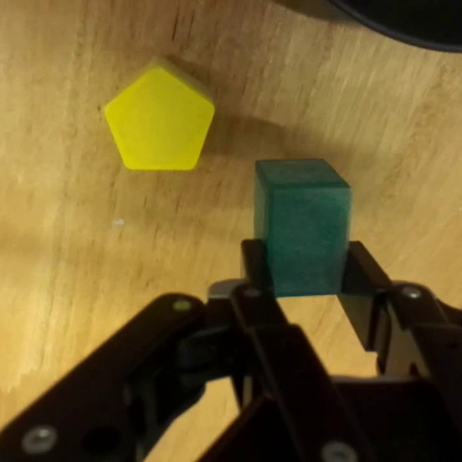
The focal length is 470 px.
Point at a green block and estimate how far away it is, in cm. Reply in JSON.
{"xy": [308, 231], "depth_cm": 15.9}
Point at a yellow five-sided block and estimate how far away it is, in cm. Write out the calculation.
Position in the image: (158, 117)
Endpoints: (128, 86), (197, 163)
Size in the image = √((197 - 128)² + (163 - 86)²) = 103 px
Actual size ≈ 3.6 cm
Distance from the camera = focal length × actual size / size in the image = 470 × 3.6 / 103 = 16.4 cm
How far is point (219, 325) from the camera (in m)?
0.120
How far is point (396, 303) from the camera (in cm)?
12.3
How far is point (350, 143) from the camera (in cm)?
22.2
